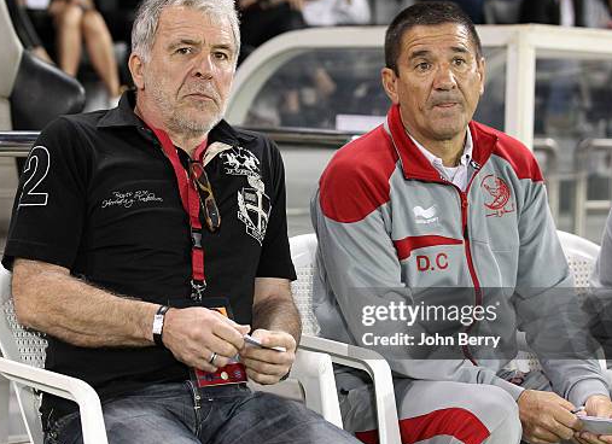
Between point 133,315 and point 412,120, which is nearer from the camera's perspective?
point 133,315

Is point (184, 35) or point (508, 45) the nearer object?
point (184, 35)

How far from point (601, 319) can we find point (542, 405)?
0.71m

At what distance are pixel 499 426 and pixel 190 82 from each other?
880 millimetres

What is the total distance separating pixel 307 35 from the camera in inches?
323

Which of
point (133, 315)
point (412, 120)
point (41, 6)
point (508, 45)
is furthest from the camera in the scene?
point (41, 6)

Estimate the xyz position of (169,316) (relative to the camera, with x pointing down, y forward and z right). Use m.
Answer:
(0.16, 3.89, -0.24)

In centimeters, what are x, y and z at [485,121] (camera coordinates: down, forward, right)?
(-31, 700, 56)

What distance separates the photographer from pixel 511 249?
478 centimetres

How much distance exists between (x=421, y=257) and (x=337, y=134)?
2105 mm

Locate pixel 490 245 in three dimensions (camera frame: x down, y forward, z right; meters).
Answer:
(0.05, 4.72, 0.39)

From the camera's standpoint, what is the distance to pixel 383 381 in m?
4.35

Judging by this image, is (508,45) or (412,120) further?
(508,45)

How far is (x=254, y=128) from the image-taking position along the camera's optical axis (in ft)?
23.7

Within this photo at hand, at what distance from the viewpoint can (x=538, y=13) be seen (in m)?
14.9

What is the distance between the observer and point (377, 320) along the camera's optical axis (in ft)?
14.6

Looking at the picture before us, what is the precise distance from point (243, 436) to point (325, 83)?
13.8ft

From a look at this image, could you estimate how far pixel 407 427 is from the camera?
4407 millimetres

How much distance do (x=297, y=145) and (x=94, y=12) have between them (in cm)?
521

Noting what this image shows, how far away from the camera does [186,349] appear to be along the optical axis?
385 cm

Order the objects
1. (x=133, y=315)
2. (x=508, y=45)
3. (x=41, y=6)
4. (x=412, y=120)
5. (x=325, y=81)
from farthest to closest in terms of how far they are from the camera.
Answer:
1. (x=41, y=6)
2. (x=325, y=81)
3. (x=508, y=45)
4. (x=412, y=120)
5. (x=133, y=315)

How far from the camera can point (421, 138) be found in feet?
15.6

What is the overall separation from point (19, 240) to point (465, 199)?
1.09 metres
